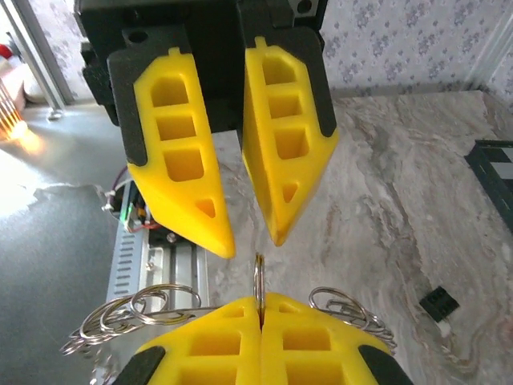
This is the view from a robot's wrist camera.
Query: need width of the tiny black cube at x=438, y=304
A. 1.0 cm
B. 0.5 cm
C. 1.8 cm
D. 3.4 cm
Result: D.
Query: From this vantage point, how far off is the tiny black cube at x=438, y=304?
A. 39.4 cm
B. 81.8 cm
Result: A.
